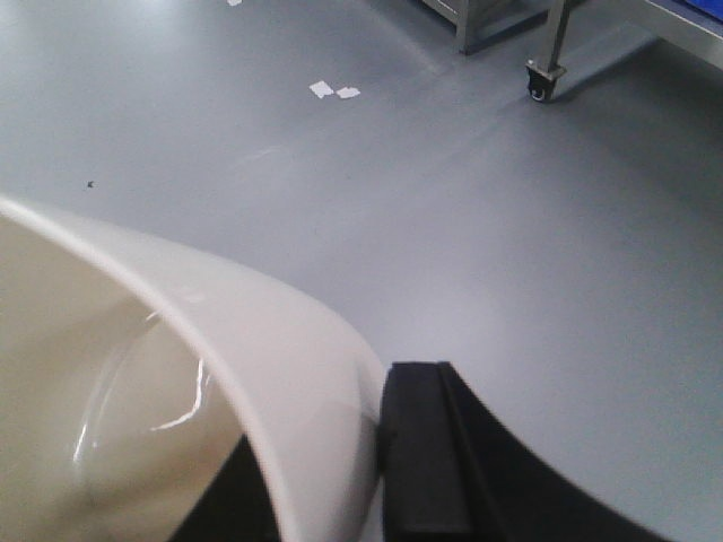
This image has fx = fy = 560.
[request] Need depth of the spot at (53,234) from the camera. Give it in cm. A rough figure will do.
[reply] Maybe 11 centimeters.
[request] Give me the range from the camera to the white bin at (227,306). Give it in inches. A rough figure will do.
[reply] The white bin at (227,306) sits about 5 inches away.
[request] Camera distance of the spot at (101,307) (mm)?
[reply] Roughly 190 millimeters from the viewpoint.
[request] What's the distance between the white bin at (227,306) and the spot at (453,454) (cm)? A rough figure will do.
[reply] That's roughly 6 centimeters.
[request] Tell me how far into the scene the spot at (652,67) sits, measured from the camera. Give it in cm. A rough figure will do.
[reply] That's 160 centimeters.
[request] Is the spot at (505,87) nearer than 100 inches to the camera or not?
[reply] yes
